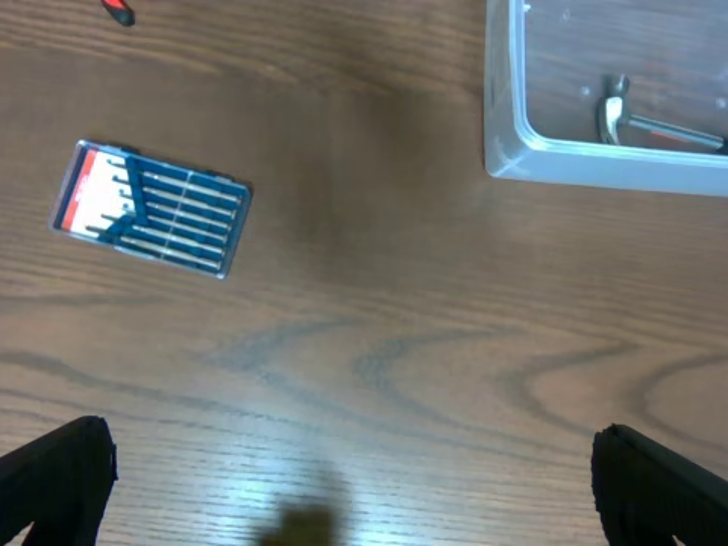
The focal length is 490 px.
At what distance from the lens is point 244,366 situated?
0.355 metres

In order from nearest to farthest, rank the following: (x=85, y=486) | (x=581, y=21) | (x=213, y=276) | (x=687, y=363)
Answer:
(x=85, y=486) → (x=213, y=276) → (x=687, y=363) → (x=581, y=21)

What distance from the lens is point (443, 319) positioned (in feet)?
1.223

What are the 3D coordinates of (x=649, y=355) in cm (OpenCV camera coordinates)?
(22.2, 6.4, 38.4)

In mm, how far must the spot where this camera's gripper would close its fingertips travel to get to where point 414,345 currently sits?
277

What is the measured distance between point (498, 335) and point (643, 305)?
0.121 meters

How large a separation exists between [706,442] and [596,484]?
0.370m

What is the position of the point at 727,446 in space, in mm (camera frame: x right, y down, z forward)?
(280, 134, 380)

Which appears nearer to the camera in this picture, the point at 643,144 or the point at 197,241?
the point at 197,241

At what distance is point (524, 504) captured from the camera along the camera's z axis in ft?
1.184

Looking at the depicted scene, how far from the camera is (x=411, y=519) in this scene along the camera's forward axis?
0.352 metres

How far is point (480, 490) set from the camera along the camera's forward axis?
359 millimetres

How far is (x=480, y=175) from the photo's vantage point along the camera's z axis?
1.278 feet

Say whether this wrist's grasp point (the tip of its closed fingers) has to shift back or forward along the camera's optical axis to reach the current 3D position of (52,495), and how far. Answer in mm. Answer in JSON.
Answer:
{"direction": "back", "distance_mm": 17}

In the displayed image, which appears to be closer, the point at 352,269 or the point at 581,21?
the point at 352,269

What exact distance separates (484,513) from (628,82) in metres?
0.362

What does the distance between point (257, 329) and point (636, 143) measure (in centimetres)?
33.8

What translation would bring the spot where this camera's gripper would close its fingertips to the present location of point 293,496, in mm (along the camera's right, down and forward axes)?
(-48, 125, 252)

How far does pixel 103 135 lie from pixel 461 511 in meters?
0.385

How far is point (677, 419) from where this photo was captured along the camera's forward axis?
379 mm

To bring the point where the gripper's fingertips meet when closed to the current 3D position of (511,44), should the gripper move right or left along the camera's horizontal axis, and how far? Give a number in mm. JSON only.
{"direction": "right", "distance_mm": 91}

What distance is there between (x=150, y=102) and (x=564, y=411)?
1.290 ft

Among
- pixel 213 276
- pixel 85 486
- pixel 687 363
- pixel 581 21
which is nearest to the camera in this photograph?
pixel 85 486

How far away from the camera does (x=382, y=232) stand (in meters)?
0.377

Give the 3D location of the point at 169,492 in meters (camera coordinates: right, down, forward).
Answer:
(-0.136, 0.153, 0.340)

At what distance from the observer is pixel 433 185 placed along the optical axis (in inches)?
15.16
